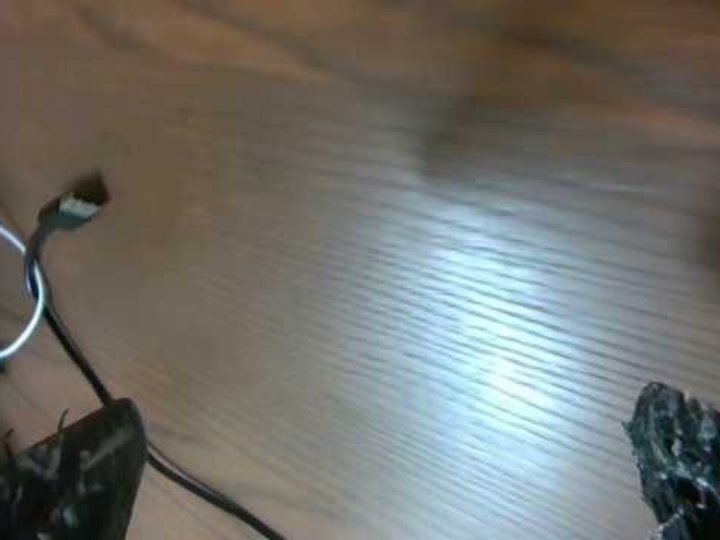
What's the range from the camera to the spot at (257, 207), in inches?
Around 6.7in.

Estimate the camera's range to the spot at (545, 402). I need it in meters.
Around 0.143m.

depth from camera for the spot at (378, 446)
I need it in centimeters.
Around 18.6cm.

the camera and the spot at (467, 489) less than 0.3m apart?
Yes.

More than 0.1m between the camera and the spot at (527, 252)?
Yes.

